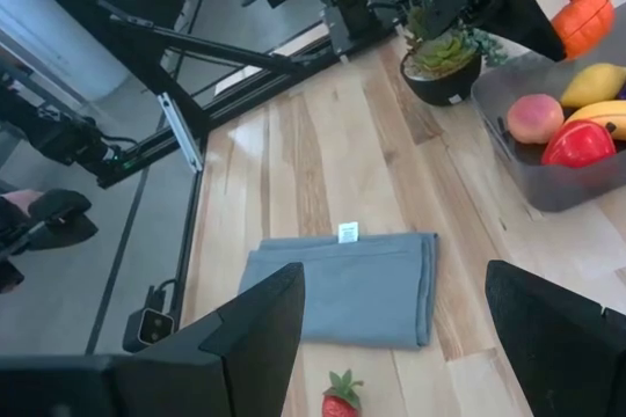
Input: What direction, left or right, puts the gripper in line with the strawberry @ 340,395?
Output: left
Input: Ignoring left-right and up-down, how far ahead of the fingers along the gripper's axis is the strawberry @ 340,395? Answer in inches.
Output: 5.7
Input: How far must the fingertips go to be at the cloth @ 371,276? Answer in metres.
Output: 0.281
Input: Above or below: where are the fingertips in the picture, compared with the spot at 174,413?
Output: above
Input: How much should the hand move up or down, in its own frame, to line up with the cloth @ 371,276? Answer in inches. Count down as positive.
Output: 5.6
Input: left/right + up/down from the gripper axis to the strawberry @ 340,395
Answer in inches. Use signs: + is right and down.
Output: [-1.1, 7.9]
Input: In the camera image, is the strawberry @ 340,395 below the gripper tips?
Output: yes
